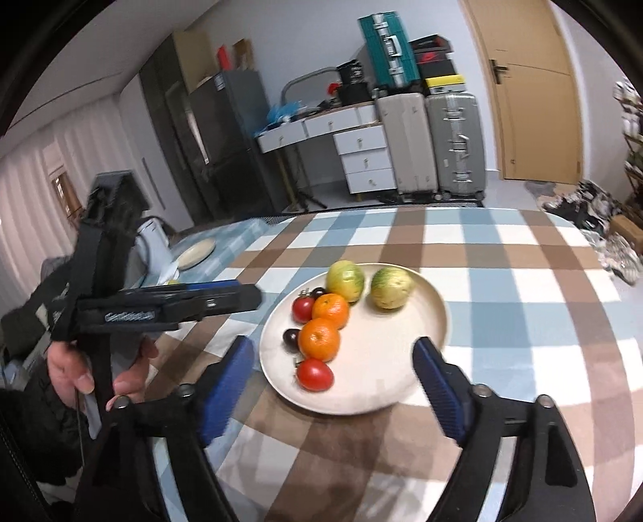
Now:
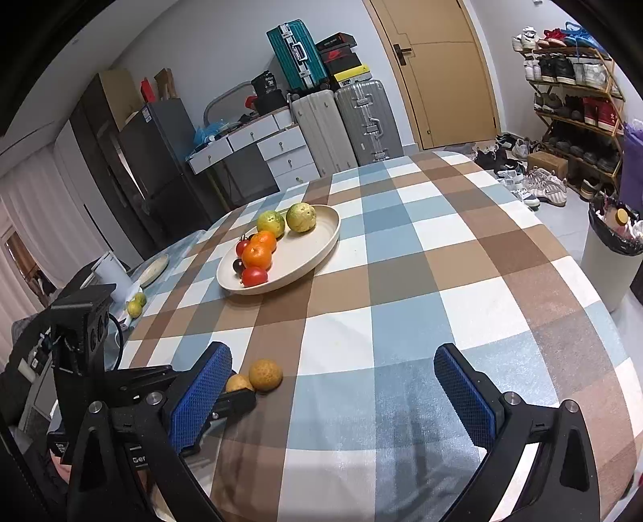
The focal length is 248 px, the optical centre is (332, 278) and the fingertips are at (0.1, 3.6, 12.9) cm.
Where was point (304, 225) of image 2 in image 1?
[393, 304]
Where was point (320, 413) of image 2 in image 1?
out of view
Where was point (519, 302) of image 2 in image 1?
out of view
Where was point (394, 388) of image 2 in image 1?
out of view
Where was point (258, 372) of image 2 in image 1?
out of view
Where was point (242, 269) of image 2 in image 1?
[296, 350]
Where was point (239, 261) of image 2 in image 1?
[294, 333]
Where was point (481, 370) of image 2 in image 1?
out of view
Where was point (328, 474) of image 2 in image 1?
out of view
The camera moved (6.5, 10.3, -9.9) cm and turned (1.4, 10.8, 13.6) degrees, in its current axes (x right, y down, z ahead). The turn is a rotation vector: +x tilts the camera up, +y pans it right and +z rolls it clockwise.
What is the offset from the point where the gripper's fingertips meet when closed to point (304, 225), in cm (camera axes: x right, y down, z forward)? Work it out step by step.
Same point in image 1: (393, 304)
Lens distortion: small
With the camera's turn undone = (393, 304) rotated by (-1.4, -10.8, -13.6) degrees = (351, 300)
Shift in y = 300 - 225 = 75 px
Pixels from centre = 300 - 278 = 22 px
Depth = (focal length · move down - pixels from centre · move ahead) / shift = (248 · 10.3 - 22 · (-9.9)) / 75 = (2554.4 - (-217.8)) / 75 = 2772.2 / 75 = 37.0 cm
Right of the camera ≈ -4.4 cm
Down from the camera ≈ -8.0 cm
From the fingertips = (right, down, depth) - fingertips = (-4.4, -8.0, 37.0) - (0.1, 3.6, 12.9) = (-4.5, -11.6, 24.1) cm
Between the fingers? no
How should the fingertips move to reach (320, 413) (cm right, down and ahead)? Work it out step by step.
Same point in image 1: out of view, so can't triangulate
Depth by eye ≈ 16.6 cm
Right of the camera ≈ -1.0 cm
Down from the camera ≈ 10.2 cm
From the fingertips = (right, down, depth) - fingertips = (-1.0, 10.2, 16.6) - (0.1, 3.6, 12.9) = (-1.1, 6.6, 3.7) cm
Between the fingers? no
